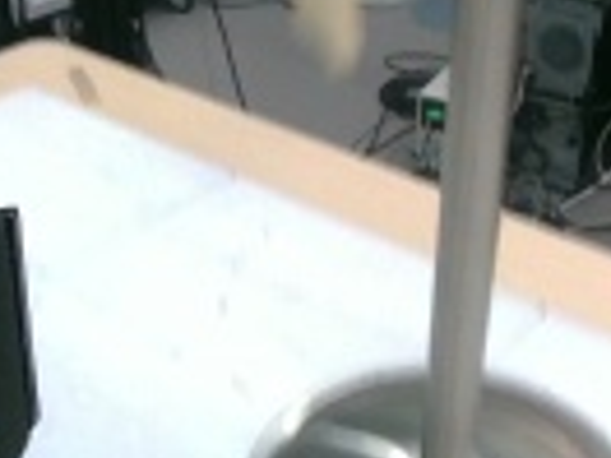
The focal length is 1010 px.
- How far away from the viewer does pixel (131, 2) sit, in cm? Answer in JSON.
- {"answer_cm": 158.2}
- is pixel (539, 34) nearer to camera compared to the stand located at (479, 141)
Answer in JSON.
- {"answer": false}
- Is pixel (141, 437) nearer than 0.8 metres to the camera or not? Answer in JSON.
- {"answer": true}
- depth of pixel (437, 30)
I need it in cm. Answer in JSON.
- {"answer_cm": 258.1}
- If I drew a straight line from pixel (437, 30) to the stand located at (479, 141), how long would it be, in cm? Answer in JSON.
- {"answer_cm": 236.7}
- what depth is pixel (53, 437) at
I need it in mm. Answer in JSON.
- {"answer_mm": 402}
